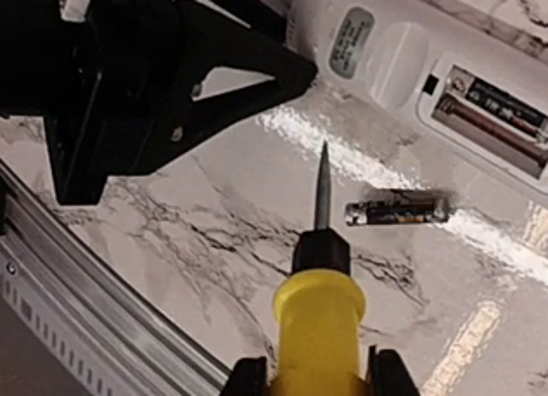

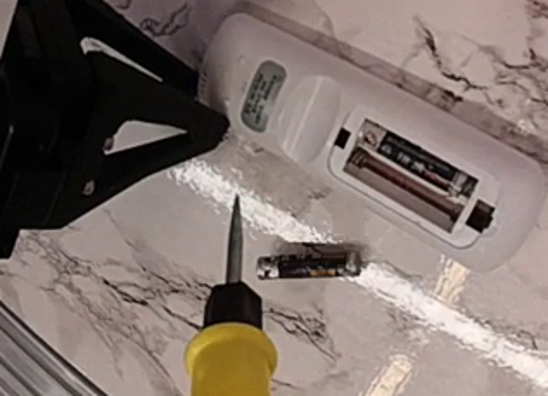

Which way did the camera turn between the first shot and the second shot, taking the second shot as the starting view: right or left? Left.
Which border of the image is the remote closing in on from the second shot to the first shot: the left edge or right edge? Right edge.
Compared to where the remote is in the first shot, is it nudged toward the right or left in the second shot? Left.
